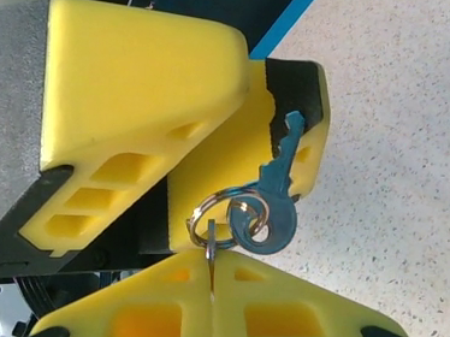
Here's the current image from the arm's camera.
to point at the key near column 283, row 204 how must the gripper move in left right and up down

1.4 cm to the right; 1.2 cm up

how far ahead of the gripper tips is the key near column 283, row 204 along its axis

Approximately 0.7 cm

